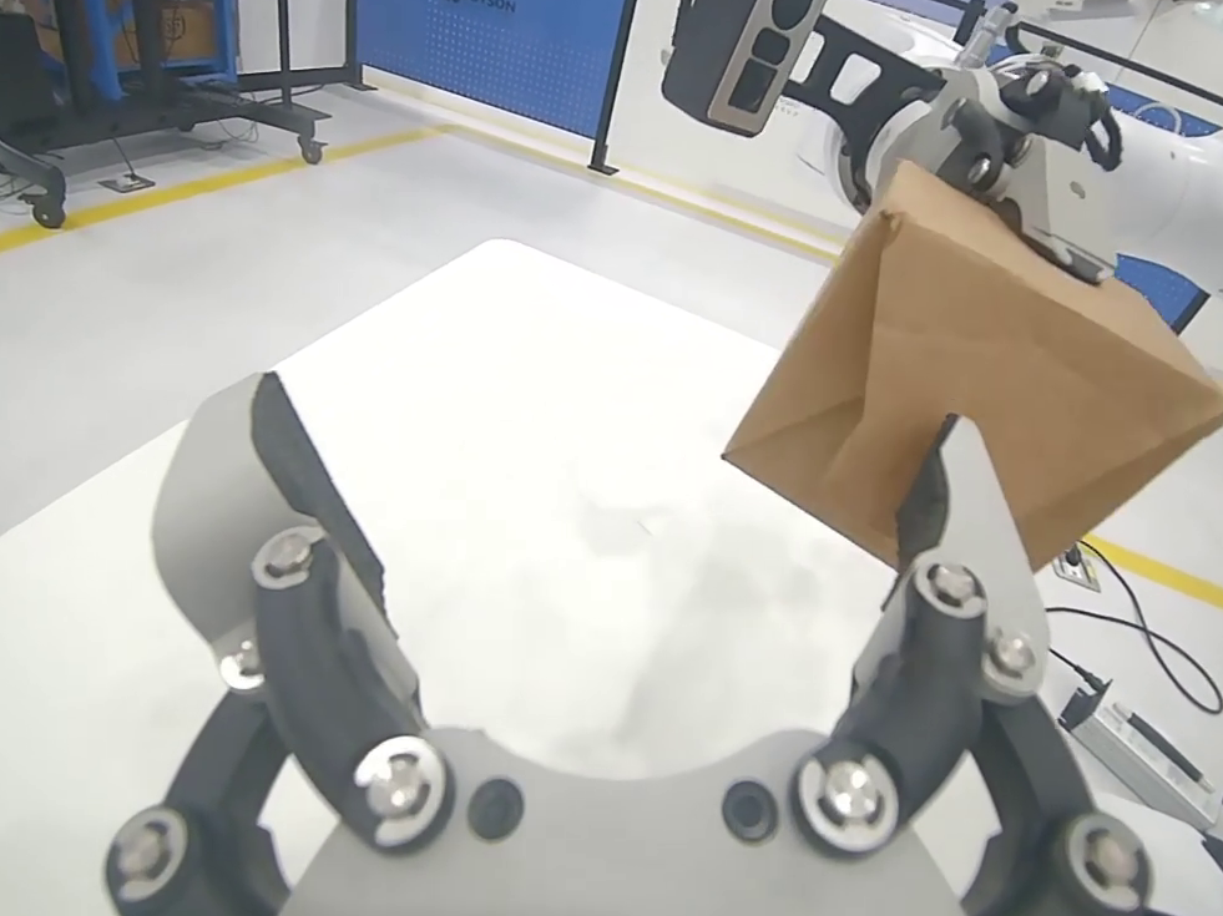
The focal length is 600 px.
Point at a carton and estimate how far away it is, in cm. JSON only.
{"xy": [991, 373], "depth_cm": 12.5}
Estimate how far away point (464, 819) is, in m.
0.06
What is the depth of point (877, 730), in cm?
6.4
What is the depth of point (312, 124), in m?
2.28
